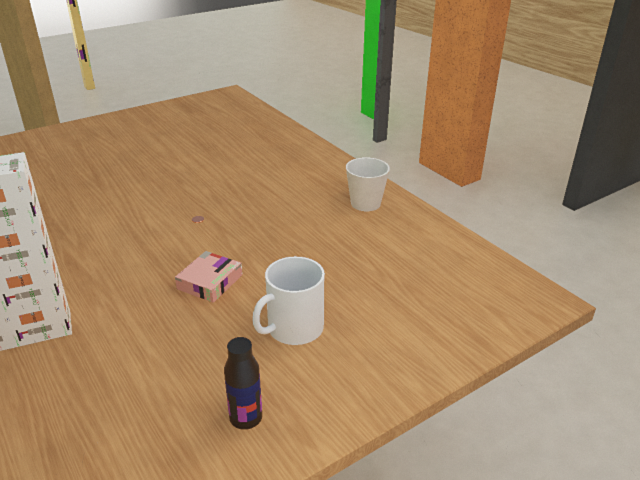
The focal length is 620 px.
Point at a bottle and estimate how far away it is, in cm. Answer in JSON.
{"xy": [242, 384], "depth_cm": 76.2}
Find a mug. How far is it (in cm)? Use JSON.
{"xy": [293, 308], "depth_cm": 90.0}
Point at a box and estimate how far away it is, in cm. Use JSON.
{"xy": [209, 276], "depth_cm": 103.5}
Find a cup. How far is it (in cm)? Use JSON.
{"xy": [366, 187], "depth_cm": 122.1}
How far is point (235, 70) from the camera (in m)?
4.053
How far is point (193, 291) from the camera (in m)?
1.030
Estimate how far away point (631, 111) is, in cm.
248.4
